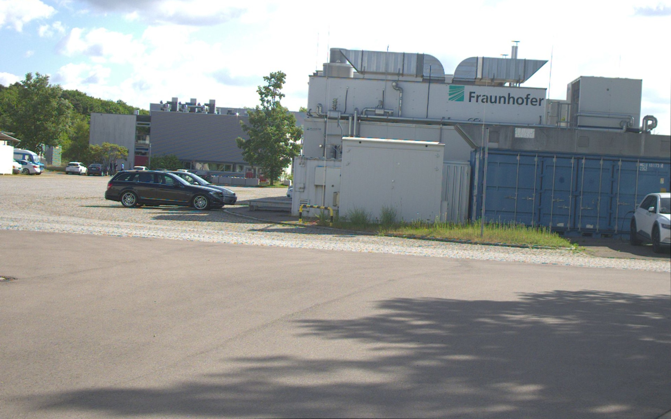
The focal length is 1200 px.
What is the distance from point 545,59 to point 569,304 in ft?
96.5

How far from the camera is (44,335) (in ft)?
32.4

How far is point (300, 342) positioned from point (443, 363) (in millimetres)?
1335

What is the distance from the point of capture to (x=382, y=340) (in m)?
10.7

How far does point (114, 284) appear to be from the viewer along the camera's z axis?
1394 cm

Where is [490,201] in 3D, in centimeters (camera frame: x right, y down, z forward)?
(484, -10, 3679)

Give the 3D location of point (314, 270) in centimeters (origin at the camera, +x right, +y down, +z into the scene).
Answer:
(-27, 93, 1717)

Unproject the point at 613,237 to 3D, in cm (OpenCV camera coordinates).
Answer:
(858, 98, 3664)

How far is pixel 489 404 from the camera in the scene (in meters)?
8.17

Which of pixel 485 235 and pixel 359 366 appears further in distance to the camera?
pixel 485 235

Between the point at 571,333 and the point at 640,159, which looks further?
the point at 640,159

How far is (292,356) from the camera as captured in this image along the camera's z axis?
31.6ft

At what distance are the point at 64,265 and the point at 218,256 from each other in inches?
140

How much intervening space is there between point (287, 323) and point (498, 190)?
85.5 ft

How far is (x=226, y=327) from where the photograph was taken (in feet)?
35.9

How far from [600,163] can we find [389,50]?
10.1 metres

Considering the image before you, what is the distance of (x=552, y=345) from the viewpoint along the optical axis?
11.1 meters

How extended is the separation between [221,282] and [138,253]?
192 inches

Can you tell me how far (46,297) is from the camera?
12.4m

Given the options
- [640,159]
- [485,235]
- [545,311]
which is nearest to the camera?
[545,311]

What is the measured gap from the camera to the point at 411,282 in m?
15.9

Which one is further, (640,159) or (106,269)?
(640,159)

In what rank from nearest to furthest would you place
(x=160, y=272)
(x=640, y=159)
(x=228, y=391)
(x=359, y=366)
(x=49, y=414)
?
(x=49, y=414) → (x=228, y=391) → (x=359, y=366) → (x=160, y=272) → (x=640, y=159)
